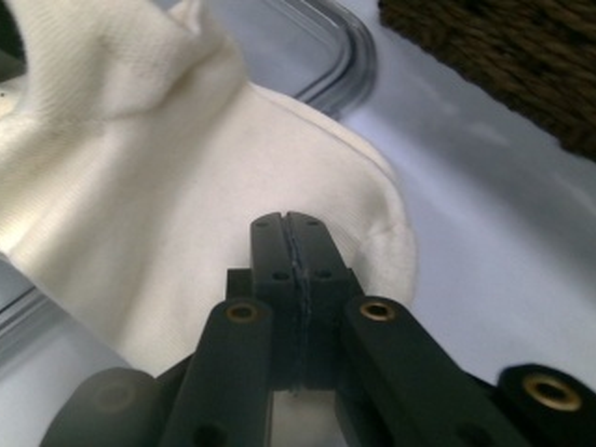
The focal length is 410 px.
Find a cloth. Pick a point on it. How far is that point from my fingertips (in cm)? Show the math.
Where the fingertips would meet: at (280, 246), depth ≈ 11.2 cm
Cloth: at (105, 164), depth ≈ 8.2 cm
Forward = object depth − fingertip depth = 8.2 − 11.2 = -3.0 cm
Right of the fingertips ≈ -3.8 cm
Down from the fingertips ≈ -1.8 cm
Straight-line distance = √(forward² + right² + down²) = √((-3.0)² + (-3.8)² + (-1.8)²) = 5.2 cm
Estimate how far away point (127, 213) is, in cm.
8.8
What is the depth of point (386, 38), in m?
0.150
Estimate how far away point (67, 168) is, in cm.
8.1
